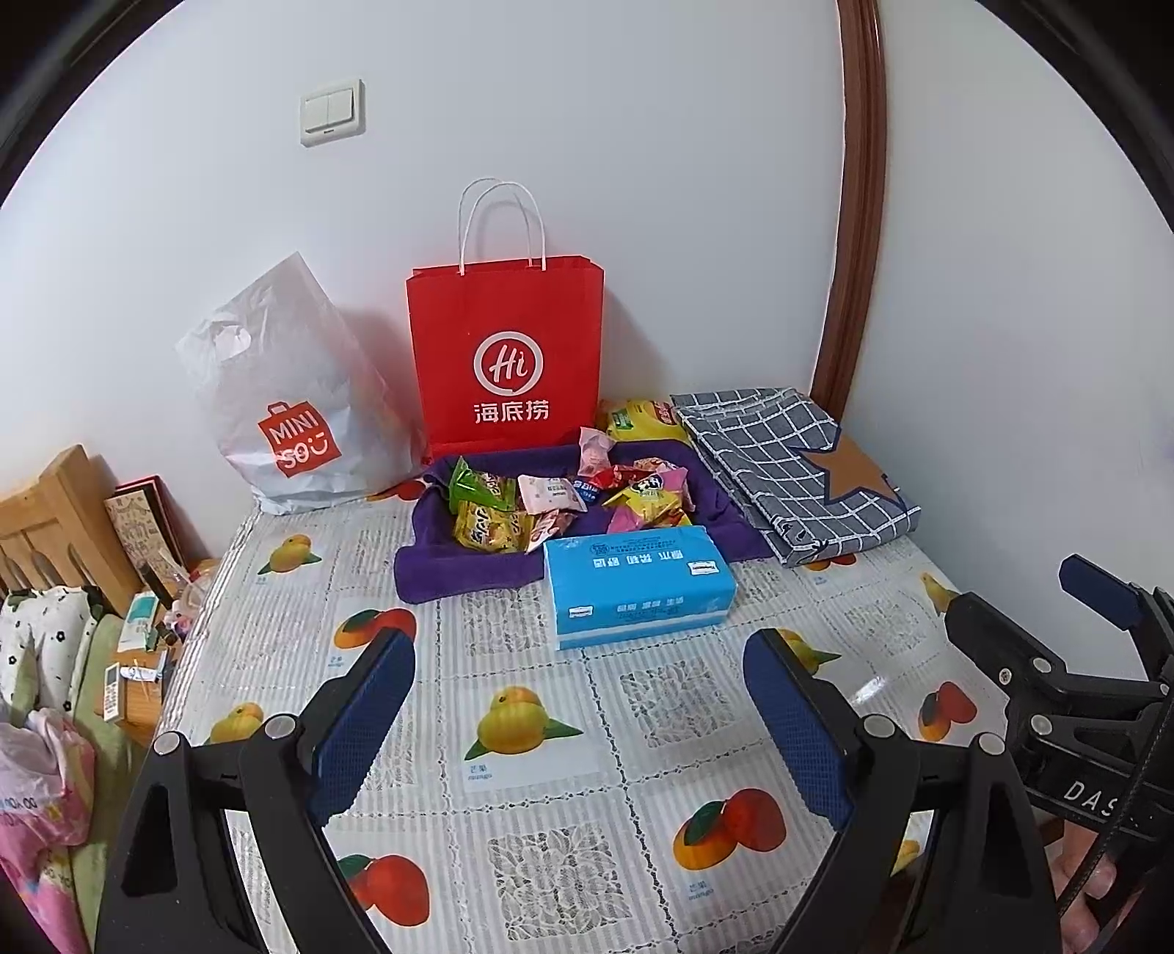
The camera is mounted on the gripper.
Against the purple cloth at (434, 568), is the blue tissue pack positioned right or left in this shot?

right

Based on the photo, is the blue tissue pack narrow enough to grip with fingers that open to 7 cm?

no

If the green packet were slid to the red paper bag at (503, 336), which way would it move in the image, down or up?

up

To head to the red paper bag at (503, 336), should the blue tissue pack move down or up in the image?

up

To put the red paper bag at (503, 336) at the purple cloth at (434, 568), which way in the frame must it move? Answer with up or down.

down

